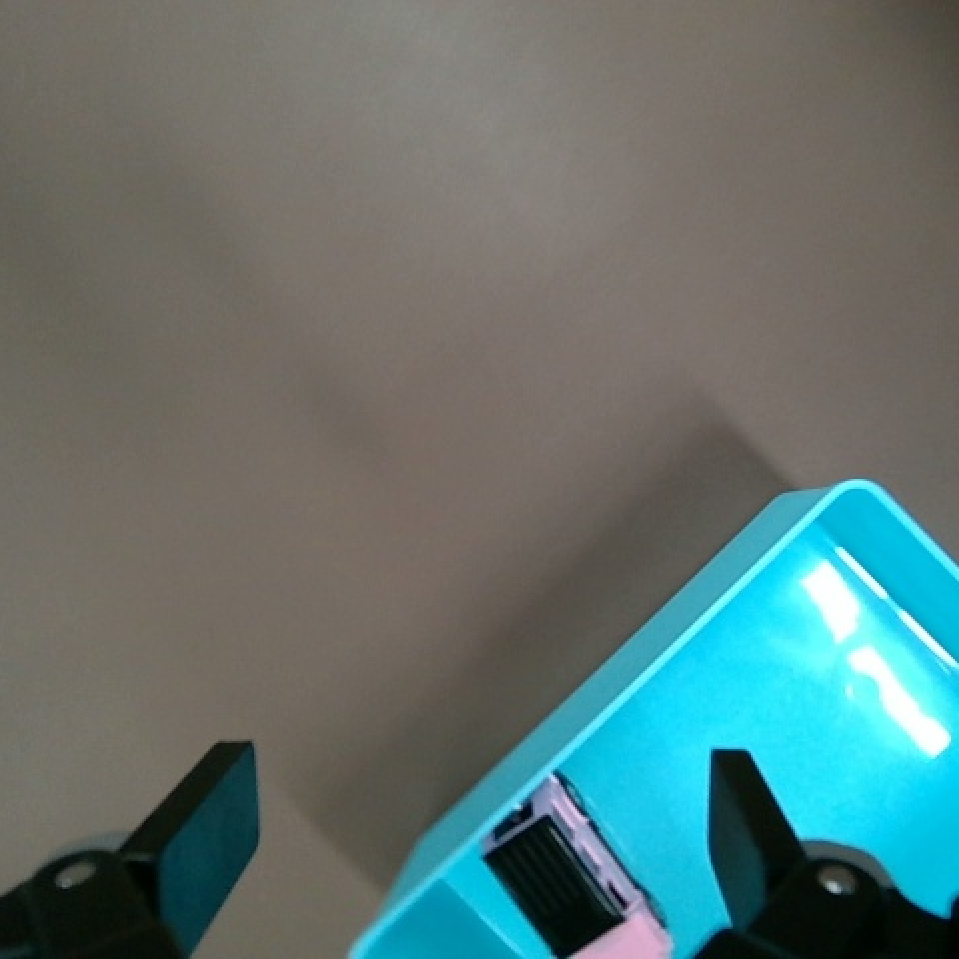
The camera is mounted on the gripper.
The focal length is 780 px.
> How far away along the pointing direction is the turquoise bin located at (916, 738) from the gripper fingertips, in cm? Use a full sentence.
Along the tool axis, the turquoise bin located at (916, 738) sits beyond the tool tip by 24.4 cm.
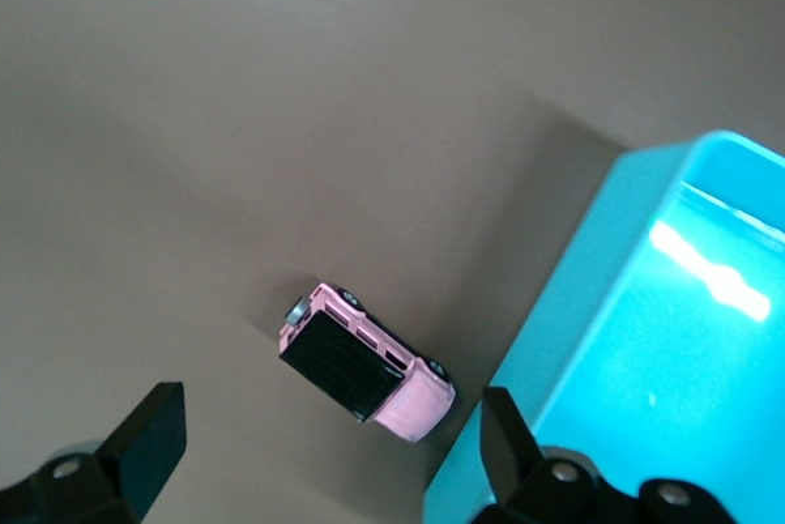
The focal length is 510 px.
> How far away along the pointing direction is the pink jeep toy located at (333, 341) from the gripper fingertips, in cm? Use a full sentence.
Along the tool axis, the pink jeep toy located at (333, 341) sits beyond the tool tip by 14.8 cm.
